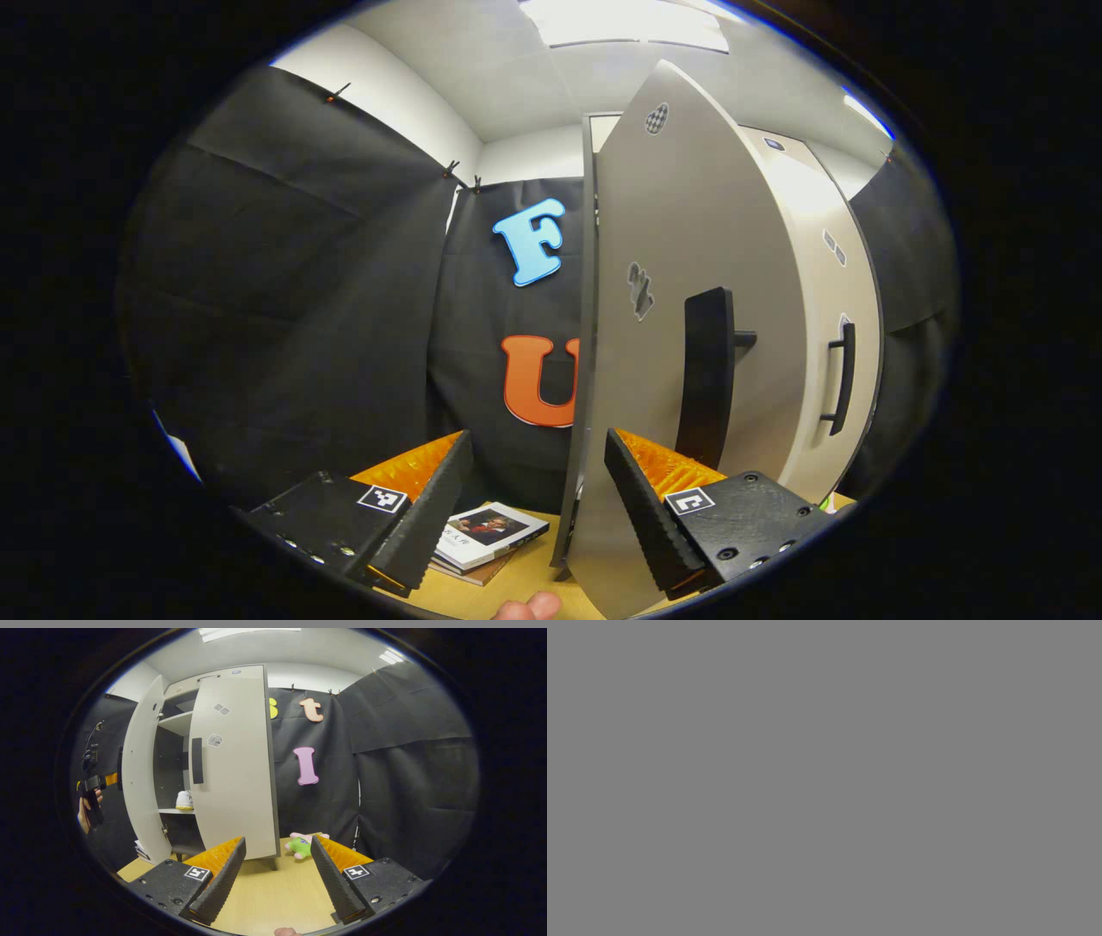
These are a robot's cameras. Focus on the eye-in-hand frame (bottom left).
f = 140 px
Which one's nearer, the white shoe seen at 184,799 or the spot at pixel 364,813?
The white shoe seen at 184,799
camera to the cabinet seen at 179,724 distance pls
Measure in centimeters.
Approx. 47.7 centimeters
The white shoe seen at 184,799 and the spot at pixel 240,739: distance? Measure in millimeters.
Approx. 306 millimeters
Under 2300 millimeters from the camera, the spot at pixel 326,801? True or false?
True
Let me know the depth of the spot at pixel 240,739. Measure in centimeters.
Approx. 39.3 centimeters
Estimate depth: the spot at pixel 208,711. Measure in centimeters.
Approx. 35.2 centimeters
